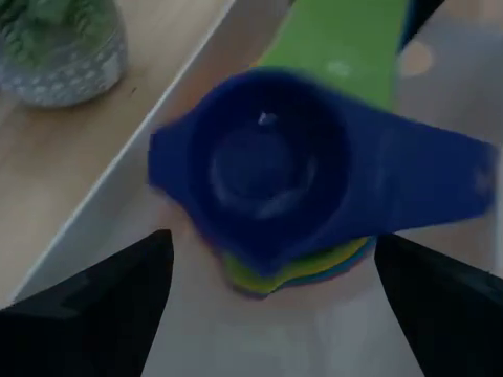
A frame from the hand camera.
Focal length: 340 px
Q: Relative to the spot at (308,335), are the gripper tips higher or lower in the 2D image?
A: Higher
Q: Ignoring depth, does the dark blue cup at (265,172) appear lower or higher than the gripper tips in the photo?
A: Higher
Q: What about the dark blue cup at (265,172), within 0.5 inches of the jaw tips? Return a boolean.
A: False
